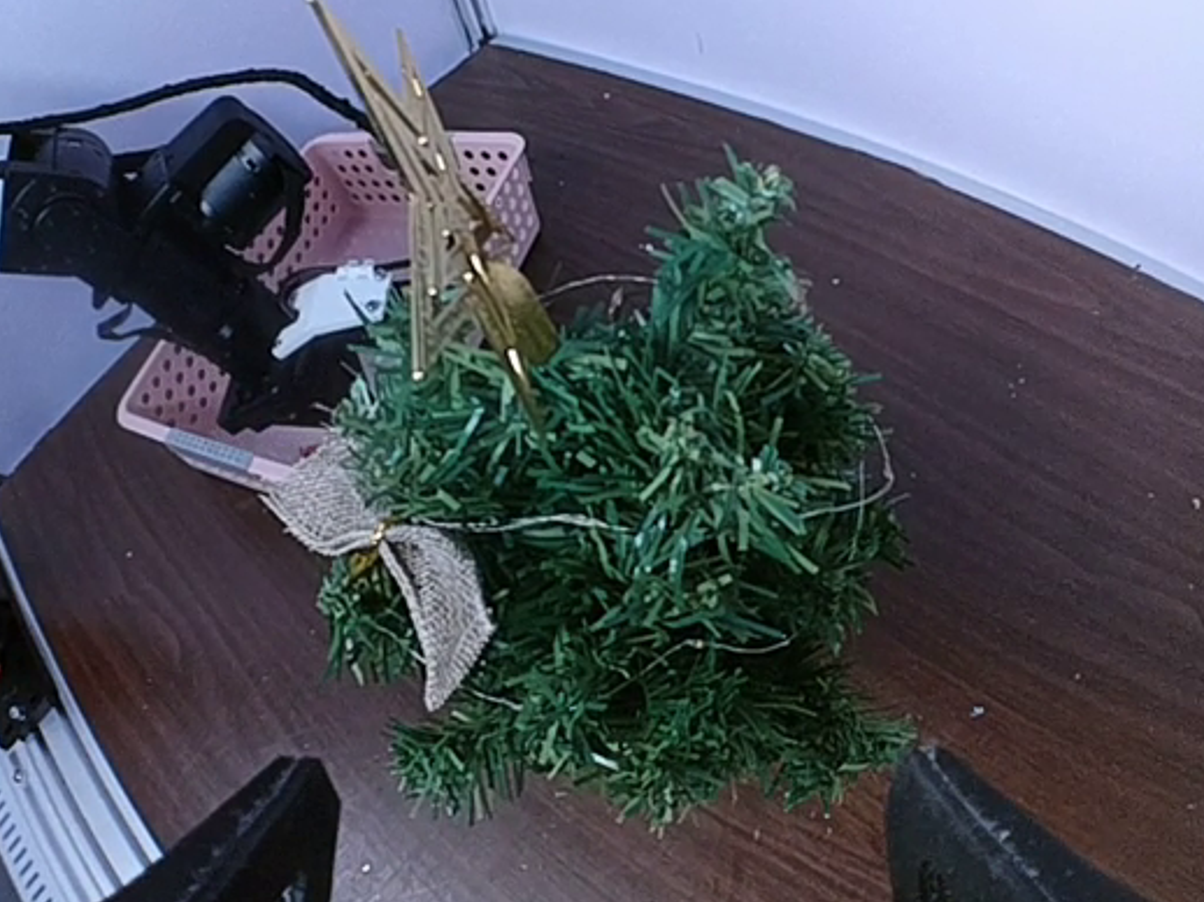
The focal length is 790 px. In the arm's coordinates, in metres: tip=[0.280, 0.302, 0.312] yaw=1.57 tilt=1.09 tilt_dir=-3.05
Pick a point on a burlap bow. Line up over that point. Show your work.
Burlap bow: pixel (321, 507)
Spot straight below the gripper: (736, 881)
Offset right in the picture ≈ -0.104 m
Offset up in the picture ≈ 0.100 m
Picture right, in the arm's axes = (cos(yaw), sin(yaw)) = (cos(1.57), sin(1.57)) = (0.001, 1.000)
Picture up, in the arm's axes = (-sin(yaw), cos(yaw)) = (-1.000, 0.001)
Move = offset right × picture right + offset up × picture up = -0.104 × (0.001, 1.000) + 0.100 × (-1.000, 0.001) = (-0.100, -0.104) m
Goal = tip + move = (0.280, 0.302) + (-0.100, -0.104) = (0.180, 0.198) m
Length of the move = √((-0.100)² + (-0.104)²) = 0.144 m
Lined up before the move (within 0.02 m)? 0.144 ≥ 0.02, so no
